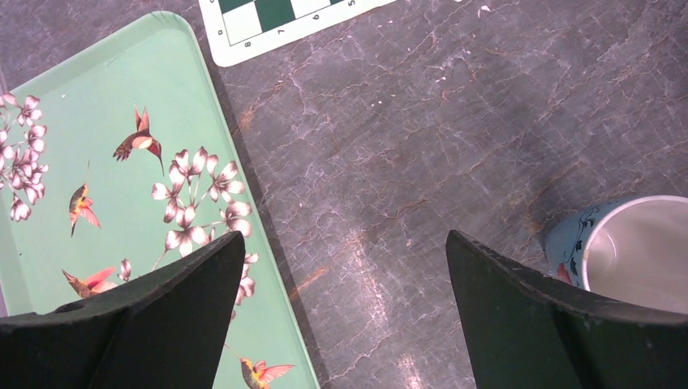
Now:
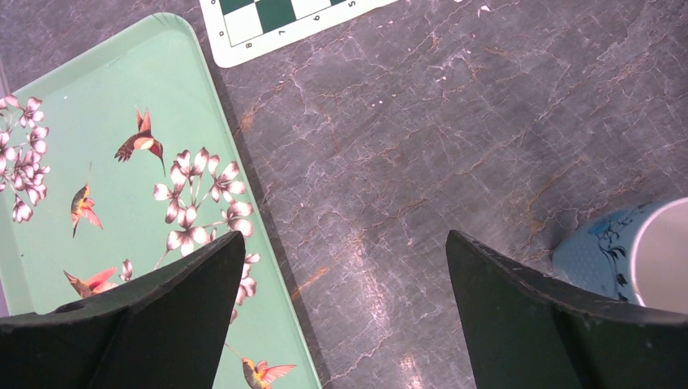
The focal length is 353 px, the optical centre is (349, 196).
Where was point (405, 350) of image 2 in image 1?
[403, 351]
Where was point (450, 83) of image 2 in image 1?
[450, 84]
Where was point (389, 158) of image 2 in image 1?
[388, 158]
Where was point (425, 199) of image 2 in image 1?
[424, 200]
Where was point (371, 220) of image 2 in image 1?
[370, 220]
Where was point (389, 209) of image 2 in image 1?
[387, 210]
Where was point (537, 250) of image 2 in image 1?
[536, 251]
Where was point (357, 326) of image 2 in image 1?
[355, 326]
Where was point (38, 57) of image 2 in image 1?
[36, 55]
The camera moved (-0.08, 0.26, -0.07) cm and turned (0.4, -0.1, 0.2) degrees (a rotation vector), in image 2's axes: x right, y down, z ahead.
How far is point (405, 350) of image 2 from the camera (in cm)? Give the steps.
In image 1: (403, 351)
Lens distortion: small
With the camera's turn undone = (403, 351) rotated by (-0.4, 0.1, -0.2) degrees = (404, 354)
Parallax in y = 354 - 350 = 4 px, too small to triangulate
Estimated depth: about 30.9 cm
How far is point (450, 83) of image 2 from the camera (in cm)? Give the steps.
In image 1: (450, 84)
Lens distortion: small
With the camera's turn undone = (450, 84) rotated by (-0.4, 0.1, -0.2) degrees = (450, 86)
Parallax in y = 86 - 83 = 3 px, too small to triangulate
Estimated depth: about 31.6 cm
